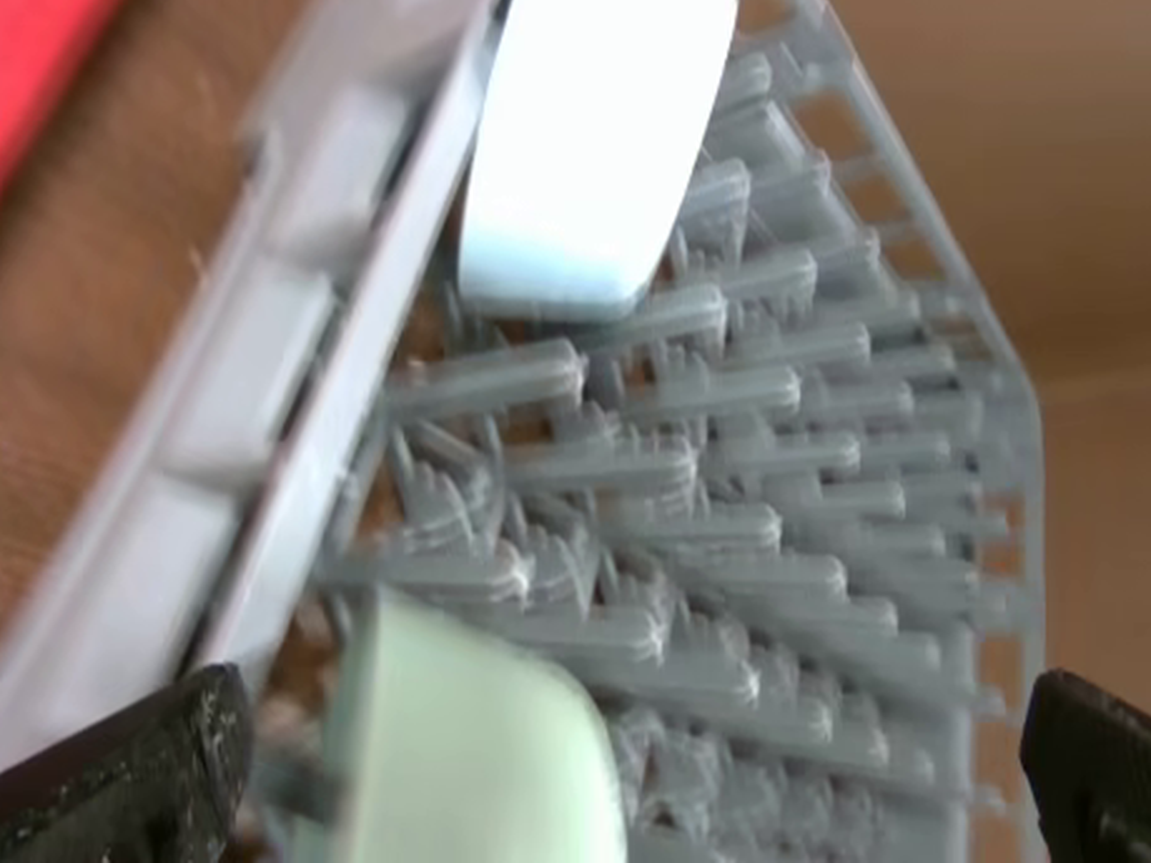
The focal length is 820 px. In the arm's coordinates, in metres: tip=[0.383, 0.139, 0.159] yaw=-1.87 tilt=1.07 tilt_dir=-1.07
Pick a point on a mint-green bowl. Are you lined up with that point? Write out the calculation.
Mint-green bowl: pixel (470, 738)
Spot straight below the gripper: (105, 659)
Error right in the image: about 0.016 m
Error up in the image: about -0.010 m
Image right, in the arm's axes = (cos(yaw), sin(yaw)) = (cos(-1.87), sin(-1.87)) = (-0.295, -0.956)
Image up, in the arm's axes = (-sin(yaw), cos(yaw)) = (0.956, -0.295)
Move = error right * image right + error up * image up = 0.016 * (-0.295, -0.956) + (-0.010) * (0.956, -0.295) = (-0.014, -0.012) m
Goal = tip + move = (0.383, 0.139) + (-0.014, -0.012) = (0.369, 0.127) m
Distance to move = sqrt((-0.014)^2 + (-0.012)^2) = 0.018 m
Lined up (within 0.02 m)? 0.018 < 0.02, so yes
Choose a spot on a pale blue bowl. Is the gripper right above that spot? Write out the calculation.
Pale blue bowl: pixel (593, 124)
Spot straight below the gripper: (105, 659)
Error right in the image: about 0.038 m
Error up in the image: about 0.115 m
Image right, in the arm's axes = (cos(yaw), sin(yaw)) = (cos(-1.87), sin(-1.87)) = (-0.295, -0.956)
Image up, in the arm's axes = (-sin(yaw), cos(yaw)) = (0.956, -0.295)
Move = error right * image right + error up * image up = 0.038 * (-0.295, -0.956) + 0.115 * (0.956, -0.295) = (0.099, -0.070) m
Goal = tip + move = (0.383, 0.139) + (0.099, -0.070) = (0.482, 0.069) m
Distance to move = sqrt(0.099^2 + (-0.070)^2) = 0.121 m
Lined up (within 0.02 m)? 0.121 >= 0.02, so no
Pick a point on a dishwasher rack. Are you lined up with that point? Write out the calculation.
Dishwasher rack: pixel (818, 462)
Spot straight below the gripper: (105, 659)
Error right in the image: about 0.303 m
Error up in the image: about 0.090 m
Image right, in the arm's axes = (cos(yaw), sin(yaw)) = (cos(-1.87), sin(-1.87)) = (-0.295, -0.956)
Image up, in the arm's axes = (-sin(yaw), cos(yaw)) = (0.956, -0.295)
Move = error right * image right + error up * image up = 0.303 * (-0.295, -0.956) + 0.090 * (0.956, -0.295) = (-0.003, -0.316) m
Goal = tip + move = (0.383, 0.139) + (-0.003, -0.316) = (0.380, -0.177) m
Distance to move = sqrt((-0.003)^2 + (-0.316)^2) = 0.316 m
Lined up (within 0.02 m)? 0.316 >= 0.02, so no
